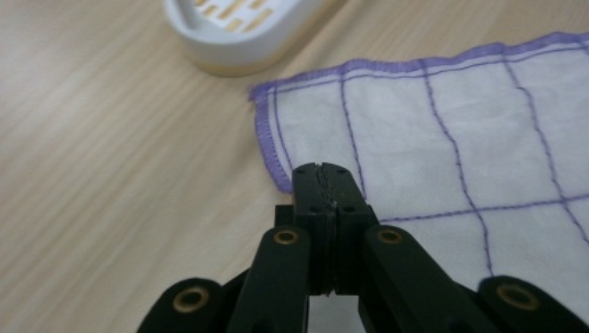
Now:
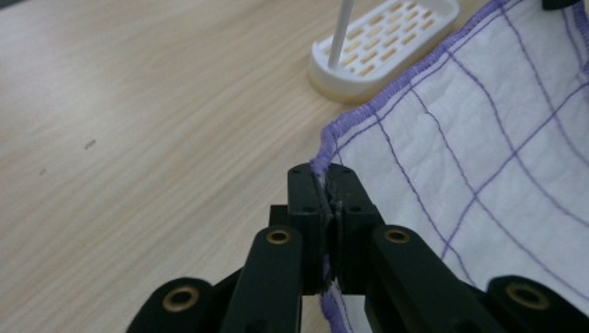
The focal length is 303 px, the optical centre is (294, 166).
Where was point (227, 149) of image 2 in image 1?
[62, 180]
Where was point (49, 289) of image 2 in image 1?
out of view
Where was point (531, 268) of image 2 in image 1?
hidden
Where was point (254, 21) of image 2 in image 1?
out of view
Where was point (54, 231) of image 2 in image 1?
out of view
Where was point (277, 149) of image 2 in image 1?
[133, 168]
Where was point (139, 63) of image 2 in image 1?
out of view
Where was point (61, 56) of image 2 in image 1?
out of view
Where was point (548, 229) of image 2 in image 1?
[537, 237]
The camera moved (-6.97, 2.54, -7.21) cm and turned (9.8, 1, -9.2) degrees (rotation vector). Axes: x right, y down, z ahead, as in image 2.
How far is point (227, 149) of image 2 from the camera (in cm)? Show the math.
Match in image 1: (62, 180)
Lens distortion: small
Without the rotation = (62, 180) rotated by (-9.8, -1, 9.2) degrees = (47, 194)
Disparity in x = 47 - 227 = -180 px
Pixels from centre = 47 - 294 = -247 px
Depth = (focal length * move right - pixels from centre * move ahead) / disparity = (303 * (-6.97) - (-247) * (-7.21)) / (-180) = (-2111.91 - 1780.87) / (-180) = -3892.78 / (-180) = 21.6 cm
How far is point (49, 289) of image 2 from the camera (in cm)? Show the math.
Match in image 1: out of view, so can't triangulate
Depth by eye ≈ 16.3 cm
